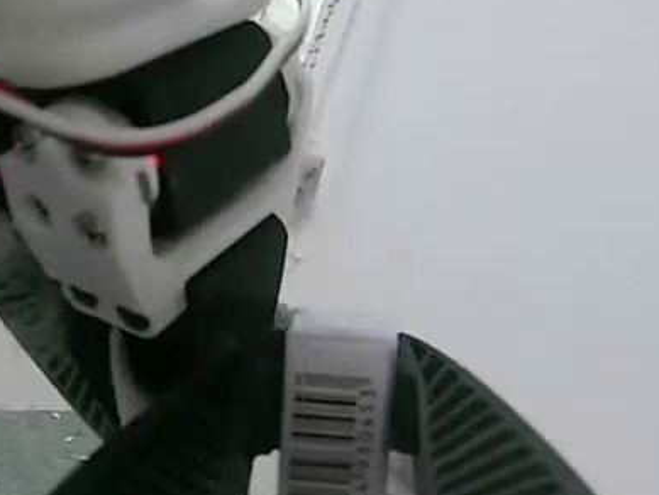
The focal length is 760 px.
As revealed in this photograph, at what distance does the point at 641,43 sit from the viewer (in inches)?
17.55

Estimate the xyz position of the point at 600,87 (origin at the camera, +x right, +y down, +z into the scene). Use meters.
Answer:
(0.166, -0.098, 0.456)

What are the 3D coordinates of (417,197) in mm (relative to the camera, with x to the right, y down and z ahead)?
(61, -34, 523)

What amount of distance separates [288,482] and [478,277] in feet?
1.225

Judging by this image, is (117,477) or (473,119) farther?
(473,119)

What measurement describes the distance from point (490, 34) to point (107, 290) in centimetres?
44.5

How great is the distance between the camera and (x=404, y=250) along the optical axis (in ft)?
1.704

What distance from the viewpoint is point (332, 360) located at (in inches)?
4.54

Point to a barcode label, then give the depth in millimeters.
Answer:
(319, 468), 120 millimeters

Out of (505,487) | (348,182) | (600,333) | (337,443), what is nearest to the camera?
(505,487)

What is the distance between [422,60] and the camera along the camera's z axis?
54.5cm

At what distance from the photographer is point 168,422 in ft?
0.332

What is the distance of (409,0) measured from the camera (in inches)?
22.26

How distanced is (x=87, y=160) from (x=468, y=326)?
39.3 centimetres

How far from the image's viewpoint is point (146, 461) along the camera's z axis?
94 millimetres

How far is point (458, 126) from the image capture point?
0.514 meters

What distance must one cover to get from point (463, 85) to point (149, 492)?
0.465 meters

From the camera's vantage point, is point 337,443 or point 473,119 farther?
point 473,119
